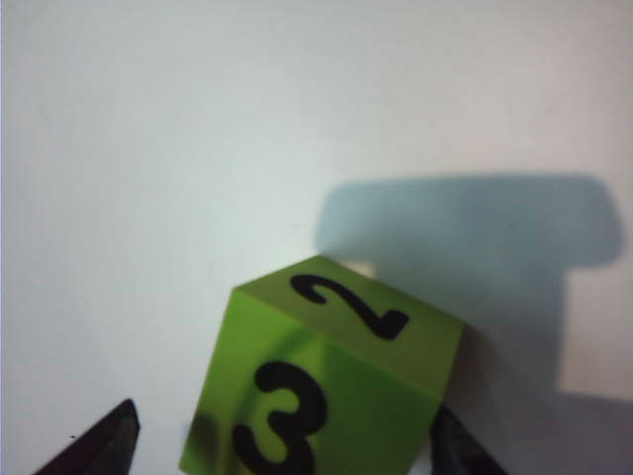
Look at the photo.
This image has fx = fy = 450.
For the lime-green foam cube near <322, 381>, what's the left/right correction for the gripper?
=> right: 0.9 cm
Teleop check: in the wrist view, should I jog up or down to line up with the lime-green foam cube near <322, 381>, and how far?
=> up: 1.0 cm
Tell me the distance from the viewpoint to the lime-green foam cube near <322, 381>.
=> 9.1 cm
